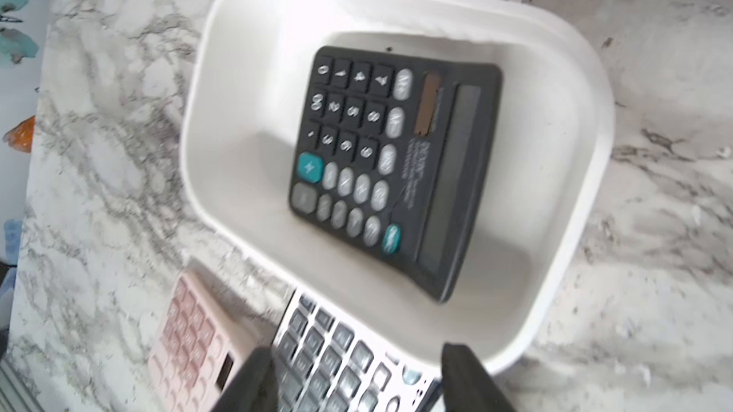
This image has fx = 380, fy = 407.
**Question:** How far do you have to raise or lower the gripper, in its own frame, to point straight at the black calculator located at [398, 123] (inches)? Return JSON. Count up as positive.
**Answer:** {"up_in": 0.3}

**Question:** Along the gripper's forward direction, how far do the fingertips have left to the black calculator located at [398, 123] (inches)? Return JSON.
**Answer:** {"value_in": 5.3}

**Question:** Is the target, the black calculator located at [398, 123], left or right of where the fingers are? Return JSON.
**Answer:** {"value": "right"}

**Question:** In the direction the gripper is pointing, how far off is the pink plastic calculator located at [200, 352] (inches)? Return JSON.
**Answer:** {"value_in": 6.2}

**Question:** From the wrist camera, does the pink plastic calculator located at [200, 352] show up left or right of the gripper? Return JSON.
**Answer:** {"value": "left"}

